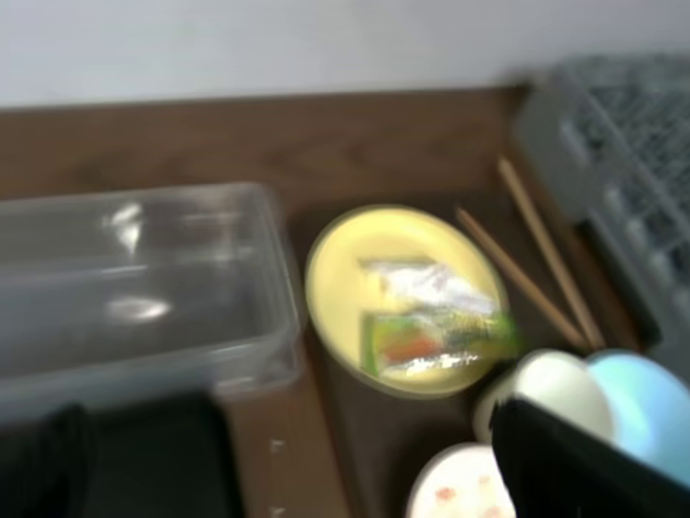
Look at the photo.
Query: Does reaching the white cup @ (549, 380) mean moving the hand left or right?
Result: I'm going with right.
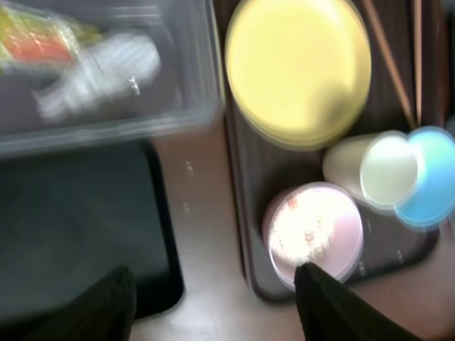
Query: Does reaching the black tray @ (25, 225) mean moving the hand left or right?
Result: I'm going with left.
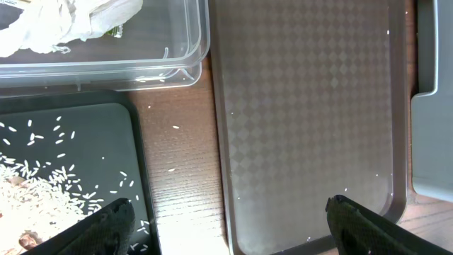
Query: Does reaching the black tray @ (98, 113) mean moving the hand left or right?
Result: I'm going with left.
